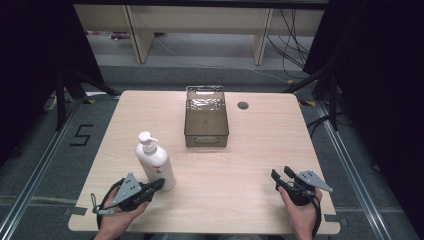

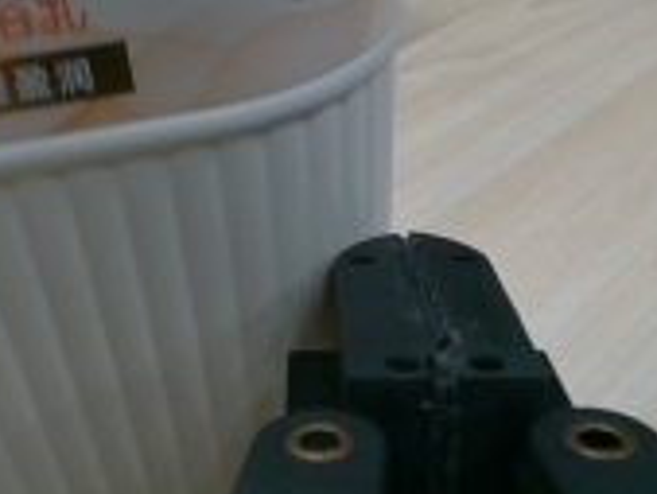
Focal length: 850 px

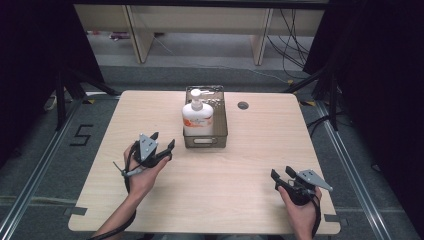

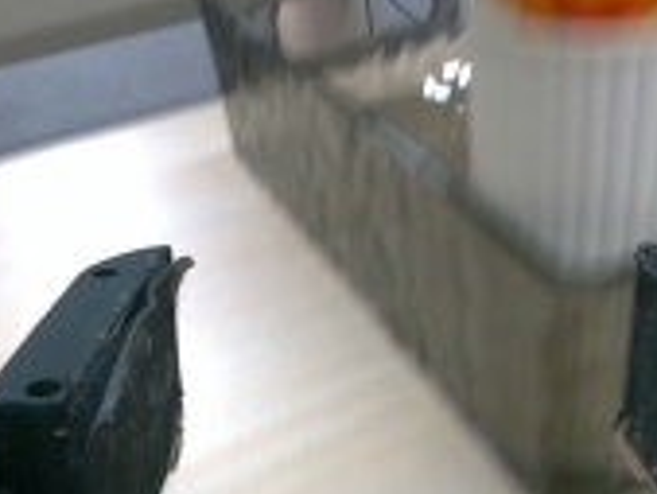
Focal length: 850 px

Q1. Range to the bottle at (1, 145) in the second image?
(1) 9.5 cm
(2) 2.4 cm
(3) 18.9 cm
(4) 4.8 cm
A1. 1

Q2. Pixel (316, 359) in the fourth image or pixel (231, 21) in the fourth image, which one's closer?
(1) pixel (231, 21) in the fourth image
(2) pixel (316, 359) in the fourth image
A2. 2

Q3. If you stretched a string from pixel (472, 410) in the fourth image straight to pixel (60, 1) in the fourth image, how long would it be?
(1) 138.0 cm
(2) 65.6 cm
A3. 1

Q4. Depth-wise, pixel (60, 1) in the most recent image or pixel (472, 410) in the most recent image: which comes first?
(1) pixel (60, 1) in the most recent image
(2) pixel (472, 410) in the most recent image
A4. 2

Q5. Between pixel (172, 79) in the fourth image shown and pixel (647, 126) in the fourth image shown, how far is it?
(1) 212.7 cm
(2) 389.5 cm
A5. 1

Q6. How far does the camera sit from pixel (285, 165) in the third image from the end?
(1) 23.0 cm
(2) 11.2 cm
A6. 2

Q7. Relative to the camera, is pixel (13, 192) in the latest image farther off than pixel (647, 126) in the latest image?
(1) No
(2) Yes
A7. 2

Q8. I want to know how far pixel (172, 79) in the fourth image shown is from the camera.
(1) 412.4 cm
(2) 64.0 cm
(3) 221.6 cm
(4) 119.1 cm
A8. 3

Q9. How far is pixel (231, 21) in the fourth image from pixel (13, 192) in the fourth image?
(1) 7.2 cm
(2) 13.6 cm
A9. 2

